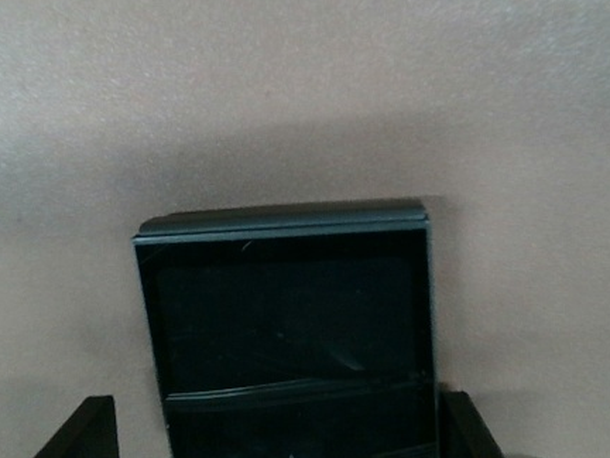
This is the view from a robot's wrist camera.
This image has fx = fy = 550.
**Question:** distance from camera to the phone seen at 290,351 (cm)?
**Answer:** 13 cm

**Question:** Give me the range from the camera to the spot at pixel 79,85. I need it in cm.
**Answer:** 14 cm

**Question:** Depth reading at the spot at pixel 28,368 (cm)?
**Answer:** 16 cm

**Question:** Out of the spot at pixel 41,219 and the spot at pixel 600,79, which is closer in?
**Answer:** the spot at pixel 600,79

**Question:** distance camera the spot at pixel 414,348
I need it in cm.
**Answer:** 13 cm

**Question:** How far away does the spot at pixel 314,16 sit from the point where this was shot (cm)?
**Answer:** 13 cm

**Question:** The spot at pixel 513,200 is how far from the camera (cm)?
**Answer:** 13 cm

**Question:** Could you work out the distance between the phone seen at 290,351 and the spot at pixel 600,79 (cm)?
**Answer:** 10 cm

